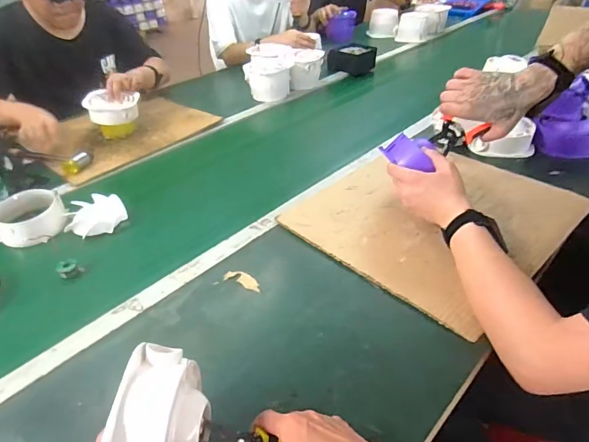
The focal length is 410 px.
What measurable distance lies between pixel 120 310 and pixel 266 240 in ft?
0.879

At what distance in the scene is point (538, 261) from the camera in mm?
666

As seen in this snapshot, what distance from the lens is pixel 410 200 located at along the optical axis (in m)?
0.709

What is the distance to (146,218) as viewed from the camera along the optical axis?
81.0 cm

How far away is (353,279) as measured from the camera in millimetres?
651

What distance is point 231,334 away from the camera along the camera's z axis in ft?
1.871

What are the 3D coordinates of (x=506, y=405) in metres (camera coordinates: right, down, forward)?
(0.456, 0.398, 0.931)

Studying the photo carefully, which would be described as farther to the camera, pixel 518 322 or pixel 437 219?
pixel 437 219

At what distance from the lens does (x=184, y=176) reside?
92.8 centimetres

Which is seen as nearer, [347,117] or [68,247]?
[68,247]

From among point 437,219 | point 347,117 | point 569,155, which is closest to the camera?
point 437,219

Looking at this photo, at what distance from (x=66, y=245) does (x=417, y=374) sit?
62.0 cm

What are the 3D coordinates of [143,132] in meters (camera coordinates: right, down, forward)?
(-0.422, -0.246, 1.127)

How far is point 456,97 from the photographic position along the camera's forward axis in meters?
0.733

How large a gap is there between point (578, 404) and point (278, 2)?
1.569 metres

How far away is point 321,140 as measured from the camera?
3.766ft

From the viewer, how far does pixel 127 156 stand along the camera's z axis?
101.7cm

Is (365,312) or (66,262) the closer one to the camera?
(365,312)

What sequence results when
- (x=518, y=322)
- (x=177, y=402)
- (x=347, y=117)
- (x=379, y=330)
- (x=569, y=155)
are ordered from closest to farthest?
(x=177, y=402) < (x=518, y=322) < (x=379, y=330) < (x=569, y=155) < (x=347, y=117)

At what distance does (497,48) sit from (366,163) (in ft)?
5.429

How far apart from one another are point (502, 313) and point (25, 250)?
0.855 m

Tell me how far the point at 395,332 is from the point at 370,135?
0.713m

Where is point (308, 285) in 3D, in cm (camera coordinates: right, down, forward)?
(2.1, 9.9, 64.6)
